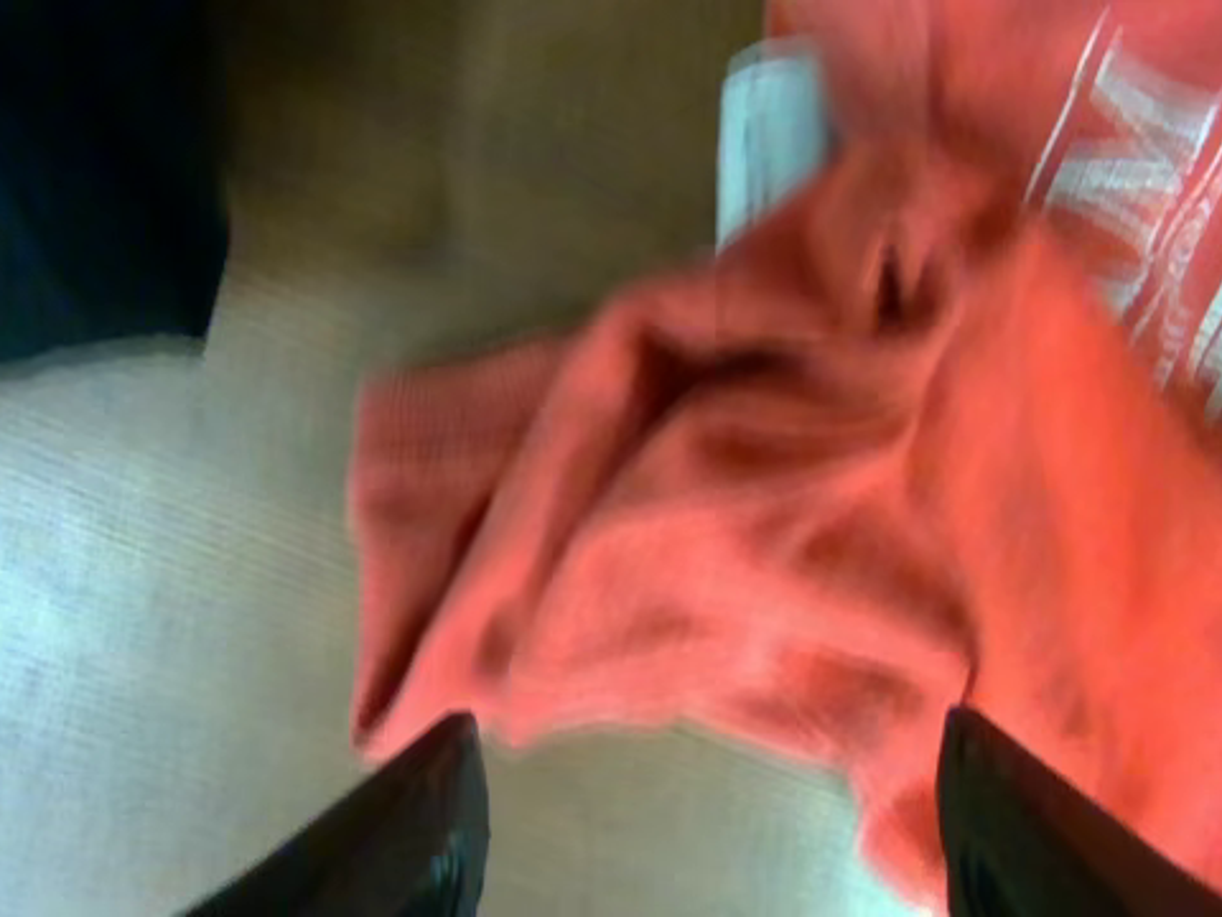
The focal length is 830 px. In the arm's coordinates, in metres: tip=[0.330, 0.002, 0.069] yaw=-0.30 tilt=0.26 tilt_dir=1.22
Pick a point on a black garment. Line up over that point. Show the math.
Black garment: pixel (62, 194)
Spot straight below the gripper: (710, 576)
Error right in the image ≈ -0.089 m
Error up in the image ≈ 0.065 m
Image right, in the arm's axes = (cos(yaw), sin(yaw)) = (cos(-0.30), sin(-0.30)) = (0.955, -0.296)
Image up, in the arm's axes = (-sin(yaw), cos(yaw)) = (0.296, 0.955)
Move = error right × image right + error up × image up = -0.089 × (0.955, -0.296) + 0.065 × (0.296, 0.955) = (-0.066, 0.088) m
New position = tip + move = (0.330, 0.002) + (-0.066, 0.088) = (0.264, 0.090) m
Distance to move = √((-0.066)² + 0.088²) = 0.110 m
Lined up before moving (within 0.02 m)? 0.110 ≥ 0.02, so no
